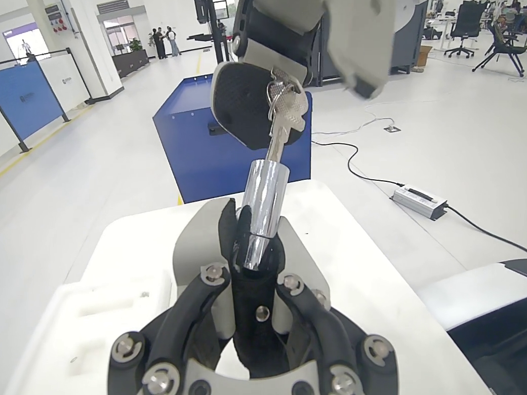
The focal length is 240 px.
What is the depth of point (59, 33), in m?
4.418
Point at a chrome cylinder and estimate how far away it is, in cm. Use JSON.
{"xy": [268, 178], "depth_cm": 11.1}
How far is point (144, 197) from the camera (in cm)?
191.0
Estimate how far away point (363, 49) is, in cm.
8.0
